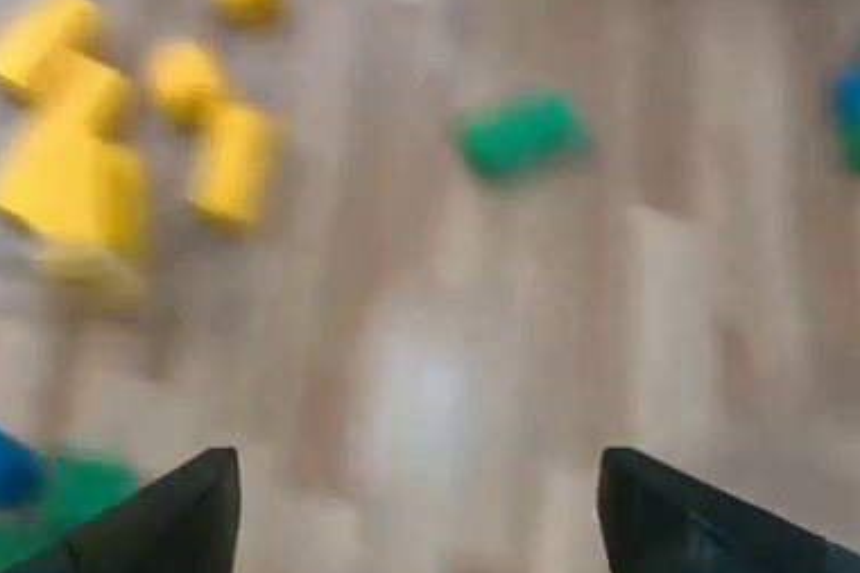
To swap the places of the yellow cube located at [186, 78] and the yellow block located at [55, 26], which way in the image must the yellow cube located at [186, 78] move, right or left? Left
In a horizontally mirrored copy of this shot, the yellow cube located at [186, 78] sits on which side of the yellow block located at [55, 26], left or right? Left
